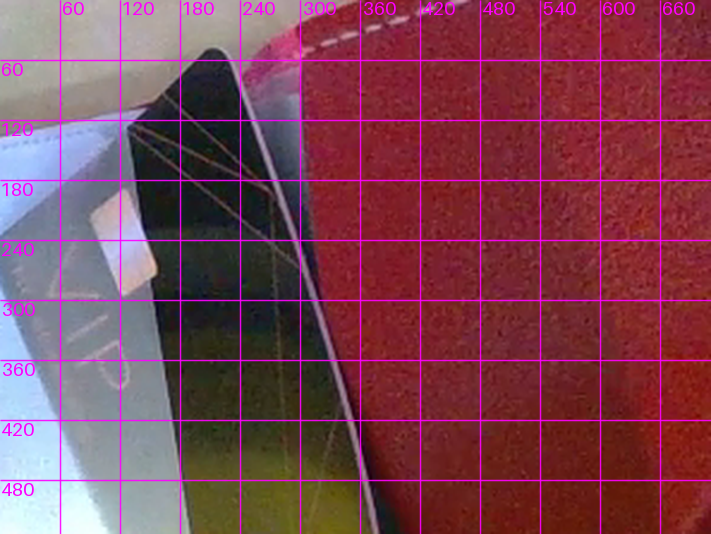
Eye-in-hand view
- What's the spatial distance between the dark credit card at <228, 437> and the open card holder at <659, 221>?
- 0.051 metres
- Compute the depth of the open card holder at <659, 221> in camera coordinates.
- 0.074 metres
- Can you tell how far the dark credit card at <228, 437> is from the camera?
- 0.101 metres
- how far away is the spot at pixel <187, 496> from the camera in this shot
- 0.107 metres
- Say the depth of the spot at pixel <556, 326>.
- 0.079 metres
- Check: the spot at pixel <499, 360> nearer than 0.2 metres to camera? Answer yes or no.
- Yes
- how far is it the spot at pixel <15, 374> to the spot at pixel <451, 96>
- 0.074 metres
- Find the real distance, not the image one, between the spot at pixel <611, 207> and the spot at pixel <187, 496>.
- 0.060 metres
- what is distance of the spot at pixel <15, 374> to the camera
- 0.123 metres
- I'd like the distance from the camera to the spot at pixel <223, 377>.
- 0.100 metres
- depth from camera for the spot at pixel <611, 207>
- 0.075 metres
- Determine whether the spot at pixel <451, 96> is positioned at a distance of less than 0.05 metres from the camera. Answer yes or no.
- No
